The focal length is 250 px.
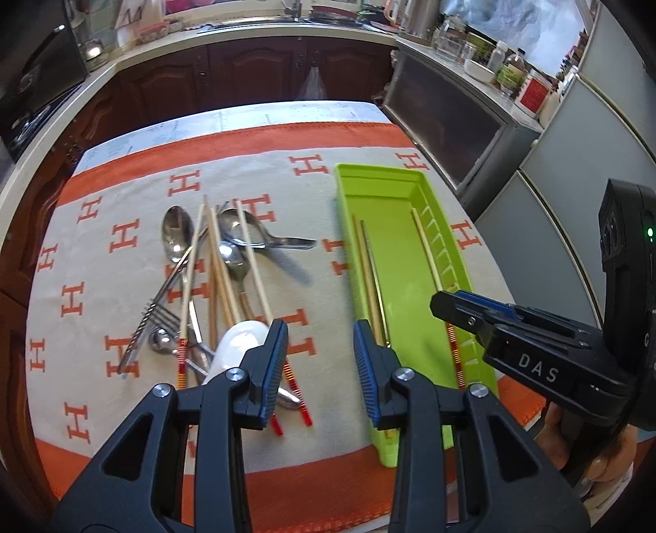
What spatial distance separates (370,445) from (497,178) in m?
0.730

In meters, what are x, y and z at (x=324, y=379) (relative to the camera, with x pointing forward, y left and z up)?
(0.201, -0.002, -0.106)

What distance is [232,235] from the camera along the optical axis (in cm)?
25.3

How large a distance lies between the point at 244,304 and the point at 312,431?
0.427ft

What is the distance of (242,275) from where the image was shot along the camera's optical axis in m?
0.238

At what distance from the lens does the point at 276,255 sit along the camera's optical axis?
25.7 centimetres

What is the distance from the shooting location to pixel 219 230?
9.97 inches

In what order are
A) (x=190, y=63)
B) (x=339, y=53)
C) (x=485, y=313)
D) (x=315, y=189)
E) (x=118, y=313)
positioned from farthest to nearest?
(x=339, y=53) → (x=190, y=63) → (x=315, y=189) → (x=118, y=313) → (x=485, y=313)

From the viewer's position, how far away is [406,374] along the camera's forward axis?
0.077 metres

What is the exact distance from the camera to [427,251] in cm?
27.6

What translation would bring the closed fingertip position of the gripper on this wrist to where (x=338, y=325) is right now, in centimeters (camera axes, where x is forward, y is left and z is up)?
(9.8, -1.5, -2.8)

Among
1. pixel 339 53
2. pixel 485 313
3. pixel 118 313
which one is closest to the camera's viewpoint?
pixel 485 313

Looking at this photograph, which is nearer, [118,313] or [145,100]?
[118,313]

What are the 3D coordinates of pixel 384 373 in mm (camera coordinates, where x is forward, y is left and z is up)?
(81, -22, -41)

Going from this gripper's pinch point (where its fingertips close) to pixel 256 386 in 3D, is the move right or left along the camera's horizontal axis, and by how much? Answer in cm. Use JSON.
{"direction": "left", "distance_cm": 2.1}

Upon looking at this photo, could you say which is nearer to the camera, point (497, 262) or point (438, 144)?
point (497, 262)

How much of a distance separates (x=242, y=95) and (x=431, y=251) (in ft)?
2.972

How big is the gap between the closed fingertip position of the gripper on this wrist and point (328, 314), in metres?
0.104

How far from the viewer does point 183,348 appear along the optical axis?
7.40 inches

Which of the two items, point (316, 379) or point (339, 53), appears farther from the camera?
point (339, 53)

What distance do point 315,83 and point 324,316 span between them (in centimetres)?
92.4

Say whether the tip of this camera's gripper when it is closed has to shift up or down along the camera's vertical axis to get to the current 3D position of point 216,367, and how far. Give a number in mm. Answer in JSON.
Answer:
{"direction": "down", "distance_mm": 52}

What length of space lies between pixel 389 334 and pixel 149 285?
0.248m

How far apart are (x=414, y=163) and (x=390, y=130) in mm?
98

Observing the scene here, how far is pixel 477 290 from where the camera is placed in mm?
265

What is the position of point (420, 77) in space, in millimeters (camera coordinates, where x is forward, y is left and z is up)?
(686, -357, 647)

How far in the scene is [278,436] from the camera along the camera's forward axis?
0.170 meters
